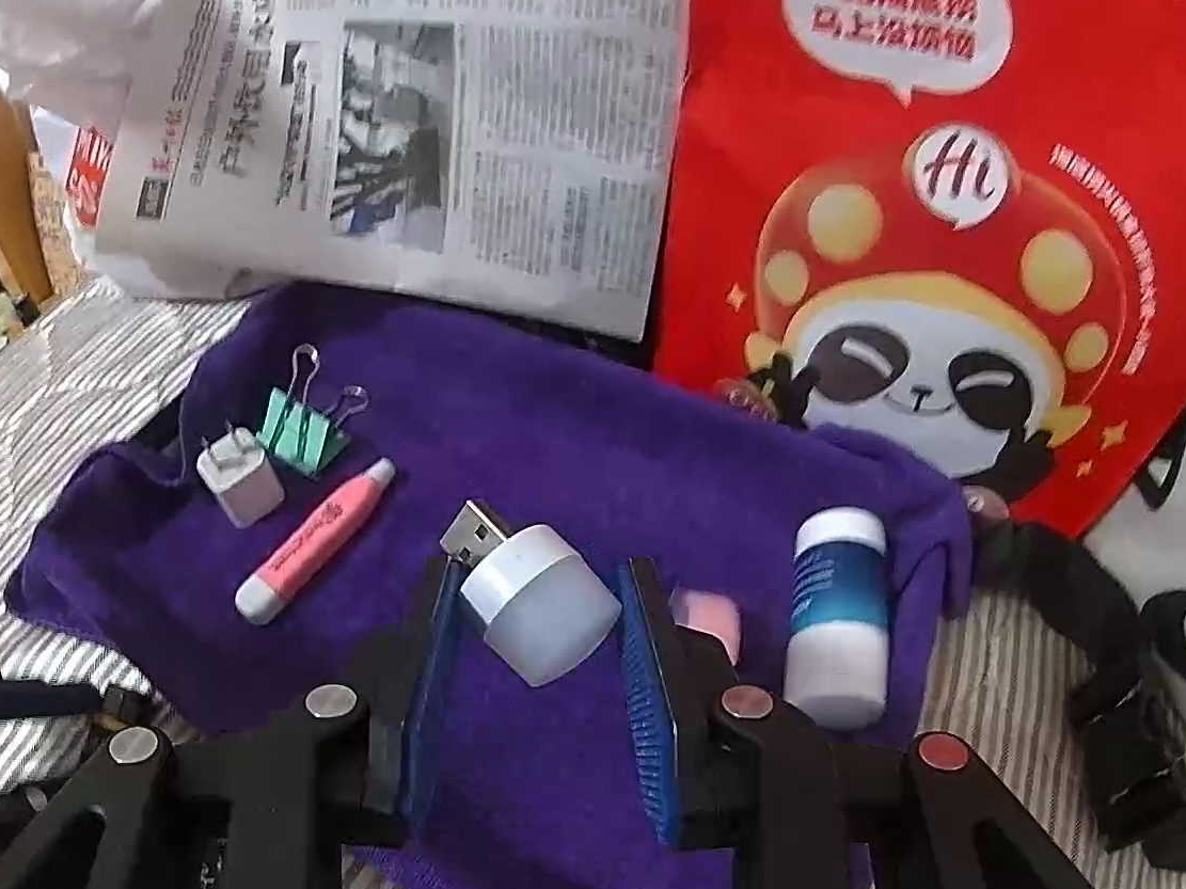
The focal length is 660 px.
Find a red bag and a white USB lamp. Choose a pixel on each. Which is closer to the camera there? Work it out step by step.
Red bag: pixel (984, 133), depth ≈ 15.9 cm
White USB lamp: pixel (539, 596), depth ≈ 10.5 cm
Comparison: 10.5 < 15.9
Closer to the camera: white USB lamp
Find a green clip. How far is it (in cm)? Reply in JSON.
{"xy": [302, 431], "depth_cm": 28.1}
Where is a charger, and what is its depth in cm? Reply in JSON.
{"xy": [238, 480], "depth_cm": 24.9}
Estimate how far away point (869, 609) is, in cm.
19.4
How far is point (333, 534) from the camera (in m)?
0.249
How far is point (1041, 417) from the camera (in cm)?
20.0
